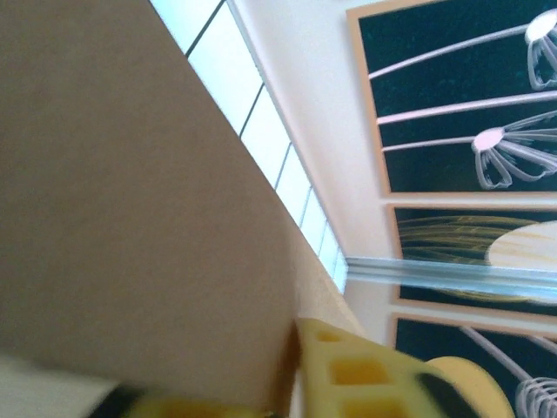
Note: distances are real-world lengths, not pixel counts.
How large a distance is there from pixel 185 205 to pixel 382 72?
1.289 feet

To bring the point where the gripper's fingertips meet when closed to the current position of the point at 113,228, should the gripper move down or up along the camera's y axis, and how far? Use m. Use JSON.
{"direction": "up", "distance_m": 0.031}

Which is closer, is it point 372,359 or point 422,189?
point 372,359

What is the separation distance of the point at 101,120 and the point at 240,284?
4.7cm

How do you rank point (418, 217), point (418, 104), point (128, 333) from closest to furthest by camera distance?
point (128, 333) → point (418, 104) → point (418, 217)

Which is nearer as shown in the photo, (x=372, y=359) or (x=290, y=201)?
(x=372, y=359)

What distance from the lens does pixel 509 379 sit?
62.0 centimetres

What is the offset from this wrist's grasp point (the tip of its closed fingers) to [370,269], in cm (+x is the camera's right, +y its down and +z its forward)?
(21.9, 10.3, 71.5)

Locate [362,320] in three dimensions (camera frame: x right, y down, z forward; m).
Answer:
(0.192, 0.244, 0.769)

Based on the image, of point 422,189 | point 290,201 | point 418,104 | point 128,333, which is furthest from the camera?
point 422,189

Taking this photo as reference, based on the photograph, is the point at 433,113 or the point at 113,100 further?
the point at 433,113

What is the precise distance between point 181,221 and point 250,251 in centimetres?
2.2

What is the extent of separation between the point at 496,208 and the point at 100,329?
24.62 inches

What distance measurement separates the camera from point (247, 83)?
1.236 feet

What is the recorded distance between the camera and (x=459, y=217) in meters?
0.59

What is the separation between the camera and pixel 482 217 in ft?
1.90

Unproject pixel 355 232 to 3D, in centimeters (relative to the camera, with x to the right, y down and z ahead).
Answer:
(16.6, 4.6, 72.8)

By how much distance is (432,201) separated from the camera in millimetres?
578

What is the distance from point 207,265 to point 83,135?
0.04 metres

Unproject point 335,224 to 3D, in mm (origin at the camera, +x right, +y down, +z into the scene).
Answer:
(122, 28, 720)

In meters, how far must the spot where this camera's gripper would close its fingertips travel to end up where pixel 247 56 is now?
0.35

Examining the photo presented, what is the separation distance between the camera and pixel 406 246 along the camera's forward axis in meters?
0.72

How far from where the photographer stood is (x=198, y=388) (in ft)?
0.20

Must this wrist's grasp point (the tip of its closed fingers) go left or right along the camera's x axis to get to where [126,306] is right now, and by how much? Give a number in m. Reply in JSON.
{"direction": "left", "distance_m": 0.029}

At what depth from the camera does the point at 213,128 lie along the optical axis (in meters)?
0.09

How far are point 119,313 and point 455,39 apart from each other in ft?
1.34

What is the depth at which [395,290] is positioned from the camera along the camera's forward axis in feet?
2.57
